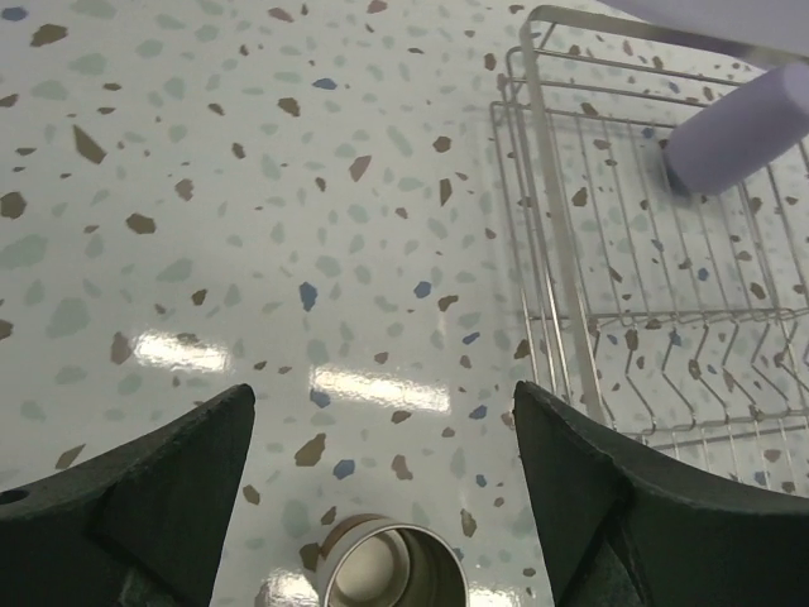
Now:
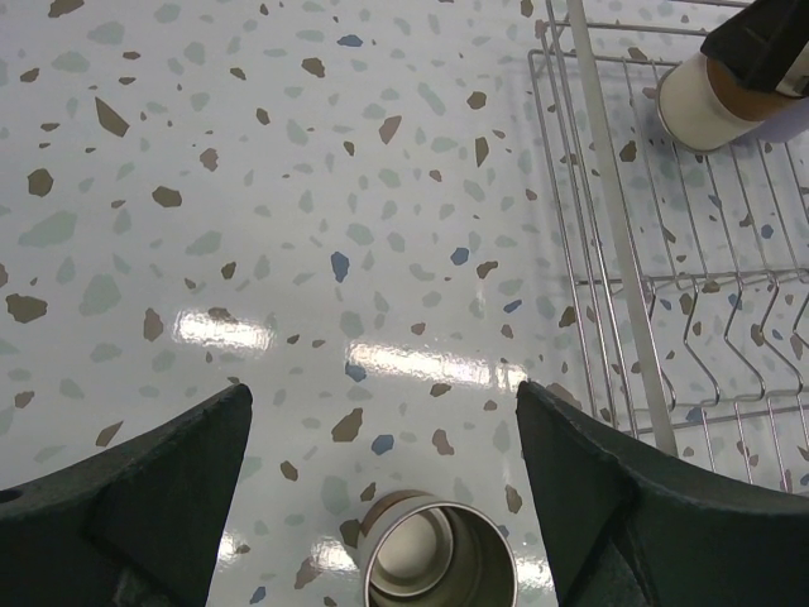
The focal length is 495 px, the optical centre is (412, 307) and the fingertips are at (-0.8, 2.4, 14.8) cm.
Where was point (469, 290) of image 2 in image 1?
[430, 322]
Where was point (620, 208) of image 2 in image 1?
[570, 248]
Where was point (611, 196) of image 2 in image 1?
[562, 237]
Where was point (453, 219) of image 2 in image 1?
[417, 254]
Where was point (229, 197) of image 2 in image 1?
[202, 227]
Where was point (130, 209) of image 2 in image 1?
[103, 234]
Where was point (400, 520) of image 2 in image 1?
[360, 541]
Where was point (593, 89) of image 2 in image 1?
[545, 139]
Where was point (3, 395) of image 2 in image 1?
out of view
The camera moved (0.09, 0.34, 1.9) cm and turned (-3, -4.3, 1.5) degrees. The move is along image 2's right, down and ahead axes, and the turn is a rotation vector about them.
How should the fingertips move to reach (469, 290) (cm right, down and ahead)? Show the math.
In image 1: (430, 322)
Lens distortion: small
With the camera's turn undone = (430, 322) rotated by (3, 4.3, -1.5) degrees = (467, 295)
Disparity in y = 295 - 290 = 5 px, too small to triangulate
Estimated depth ≈ 36.2 cm
Right of the camera = (x - centre x) · depth / focal length = (469 - 412) · 36.2 / 495 = 4.2 cm
Down from the camera = (y - centre y) · depth / focal length = (290 - 307) · 36.2 / 495 = -1.2 cm
From the fingertips = (right, down, depth) - fingertips = (4.2, -1.2, 36.2) - (-0.8, 2.4, 14.8) = (5.0, -3.6, 21.4) cm
Would closing now pinch that exact spot? no
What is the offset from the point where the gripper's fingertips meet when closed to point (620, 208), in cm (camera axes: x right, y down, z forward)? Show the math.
In image 1: (570, 248)
Lens distortion: small
With the camera's turn undone = (570, 248) rotated by (3, 4.3, -1.5) degrees = (611, 215)
Disparity in x = 611 - 620 = -9 px, too small to triangulate
Estimated depth ≈ 28.0 cm
Right of the camera = (x - centre x) · depth / focal length = (620 - 412) · 28.0 / 495 = 11.8 cm
Down from the camera = (y - centre y) · depth / focal length = (208 - 307) · 28.0 / 495 = -5.6 cm
From the fingertips = (right, down, depth) - fingertips = (11.8, -5.6, 28.0) - (-0.8, 2.4, 14.8) = (12.6, -8.0, 13.2) cm
Would closing now pinch that exact spot? no
